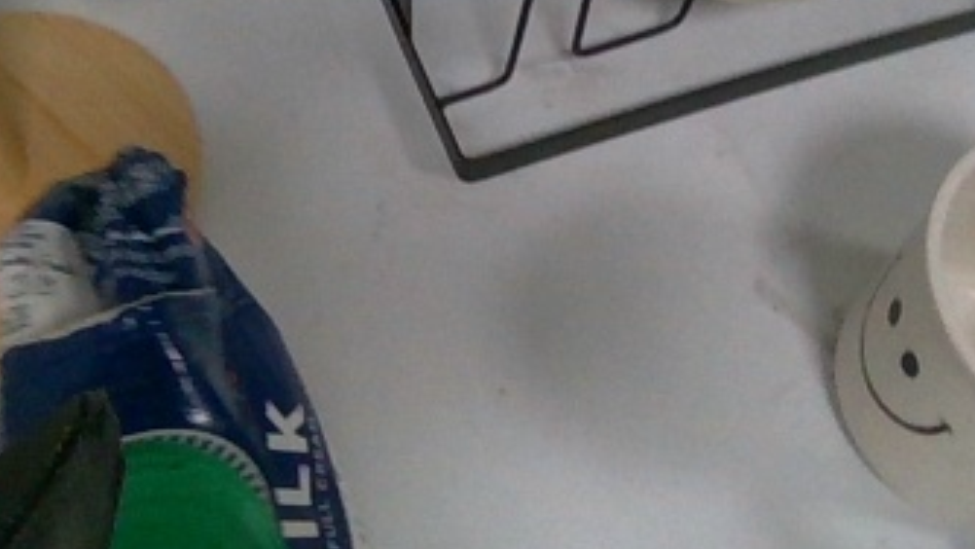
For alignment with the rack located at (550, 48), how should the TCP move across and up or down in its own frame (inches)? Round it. Right 1 in, down 4 in.
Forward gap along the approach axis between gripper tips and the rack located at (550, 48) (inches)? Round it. ~12 in.
